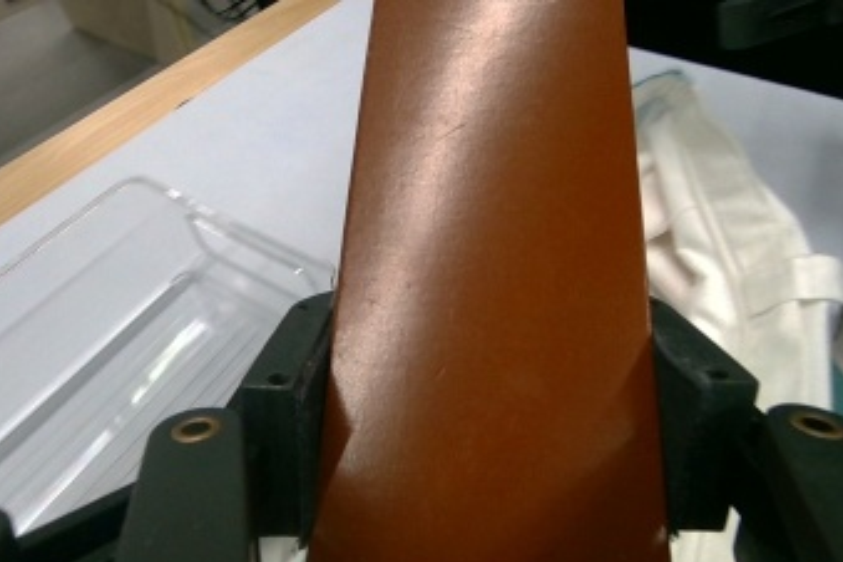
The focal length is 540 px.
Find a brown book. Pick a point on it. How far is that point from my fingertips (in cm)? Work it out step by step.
Where the fingertips would meet: at (464, 334), depth ≈ 11.4 cm
Brown book: at (493, 249), depth ≈ 8.5 cm
Ahead = object depth − fingertip depth = 8.5 − 11.4 = -2.9 cm
Right of the fingertips ≈ 0.2 cm
Down from the fingertips ≈ -1.5 cm
Distance = √(ahead² + right² + down²) = √((-2.9)² + 0.2² + (-1.5)²) = 3.3 cm
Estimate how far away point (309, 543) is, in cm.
7.5
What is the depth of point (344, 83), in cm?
46.3
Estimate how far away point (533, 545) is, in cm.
7.2
